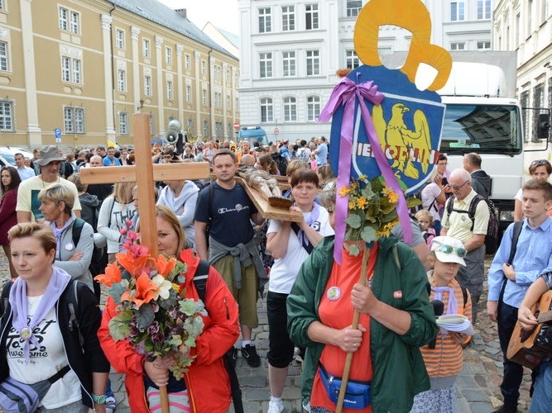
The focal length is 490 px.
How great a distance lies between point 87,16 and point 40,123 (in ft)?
32.8

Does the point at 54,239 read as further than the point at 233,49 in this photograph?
No

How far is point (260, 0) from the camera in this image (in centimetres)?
4203

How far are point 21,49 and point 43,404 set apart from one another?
3449 centimetres

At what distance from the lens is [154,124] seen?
157 ft

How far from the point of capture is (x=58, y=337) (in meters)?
2.84

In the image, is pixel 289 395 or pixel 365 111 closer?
pixel 365 111

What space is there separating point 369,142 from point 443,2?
1701 inches

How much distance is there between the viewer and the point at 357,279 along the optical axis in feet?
8.05

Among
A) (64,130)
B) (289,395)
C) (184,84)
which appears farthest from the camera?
(184,84)

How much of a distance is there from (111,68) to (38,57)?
7.96 metres

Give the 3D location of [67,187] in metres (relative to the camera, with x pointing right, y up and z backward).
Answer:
(-1.77, 0.16, -4.20)

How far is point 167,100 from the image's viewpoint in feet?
166

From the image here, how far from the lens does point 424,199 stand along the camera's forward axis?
656cm

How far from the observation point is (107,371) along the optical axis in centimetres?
299

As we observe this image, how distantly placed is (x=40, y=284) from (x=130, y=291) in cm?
97

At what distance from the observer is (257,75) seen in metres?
42.9

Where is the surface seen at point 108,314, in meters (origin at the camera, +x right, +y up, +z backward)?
(-0.90, -0.58, -2.66)

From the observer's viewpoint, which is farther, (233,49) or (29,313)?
(233,49)

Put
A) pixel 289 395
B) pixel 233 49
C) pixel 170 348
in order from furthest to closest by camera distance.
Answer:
1. pixel 233 49
2. pixel 289 395
3. pixel 170 348

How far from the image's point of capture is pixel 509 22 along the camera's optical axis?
96.2 ft

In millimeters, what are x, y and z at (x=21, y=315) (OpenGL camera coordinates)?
(-1463, -627, -2846)

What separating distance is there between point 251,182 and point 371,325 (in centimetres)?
295
